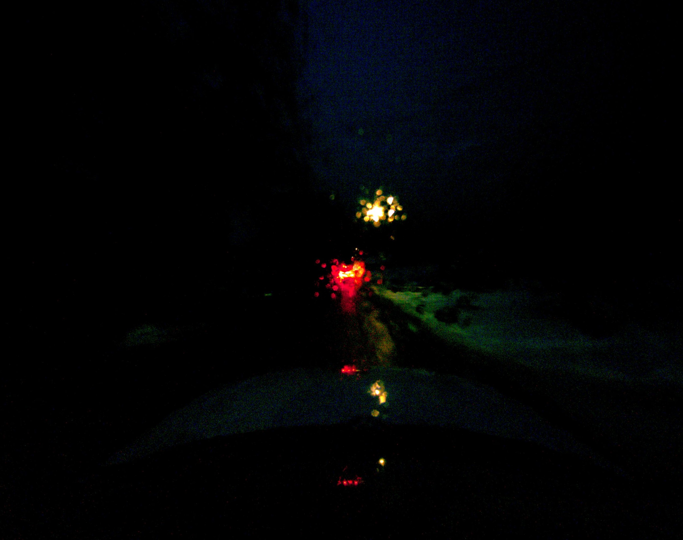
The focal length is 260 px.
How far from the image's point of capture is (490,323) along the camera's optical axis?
629 cm

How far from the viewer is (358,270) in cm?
7251

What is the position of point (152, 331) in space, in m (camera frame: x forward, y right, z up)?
(6.57, -4.98, -1.60)

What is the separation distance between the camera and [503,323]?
6.23 meters

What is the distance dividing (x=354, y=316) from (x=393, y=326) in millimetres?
1709

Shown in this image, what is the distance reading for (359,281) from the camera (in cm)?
7250

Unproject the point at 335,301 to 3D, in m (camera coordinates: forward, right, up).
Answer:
(12.41, -0.55, -1.58)

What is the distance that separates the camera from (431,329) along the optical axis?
6.14 meters

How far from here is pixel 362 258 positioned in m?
72.4

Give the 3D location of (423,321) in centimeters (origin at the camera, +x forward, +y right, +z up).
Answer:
(722, 218, -146)

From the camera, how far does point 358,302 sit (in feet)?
39.5

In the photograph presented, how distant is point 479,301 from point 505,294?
3.07 metres

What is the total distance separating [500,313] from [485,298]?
372cm

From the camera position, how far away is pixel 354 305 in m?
11.1

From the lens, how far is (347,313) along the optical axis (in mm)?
8993

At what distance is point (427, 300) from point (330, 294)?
6352 millimetres

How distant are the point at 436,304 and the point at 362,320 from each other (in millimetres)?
3688

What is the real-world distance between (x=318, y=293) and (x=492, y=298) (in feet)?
34.1
